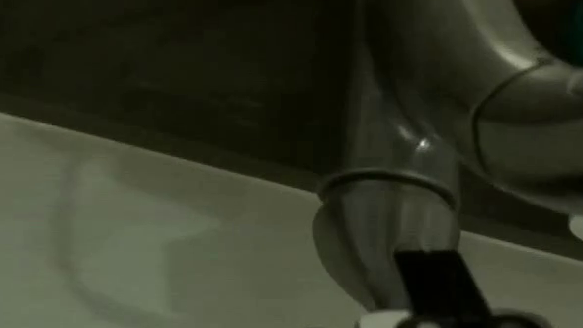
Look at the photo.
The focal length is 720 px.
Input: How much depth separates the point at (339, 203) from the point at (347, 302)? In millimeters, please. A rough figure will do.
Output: about 111 millimeters
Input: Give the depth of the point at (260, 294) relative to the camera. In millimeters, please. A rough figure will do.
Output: about 347 millimeters
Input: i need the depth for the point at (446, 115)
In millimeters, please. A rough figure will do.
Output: about 190 millimeters
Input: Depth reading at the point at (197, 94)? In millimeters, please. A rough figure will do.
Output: about 353 millimeters
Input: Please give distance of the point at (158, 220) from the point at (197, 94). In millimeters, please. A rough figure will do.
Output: about 63 millimeters
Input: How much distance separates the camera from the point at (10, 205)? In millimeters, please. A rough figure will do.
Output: about 331 millimeters
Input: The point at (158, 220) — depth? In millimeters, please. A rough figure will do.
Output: about 345 millimeters
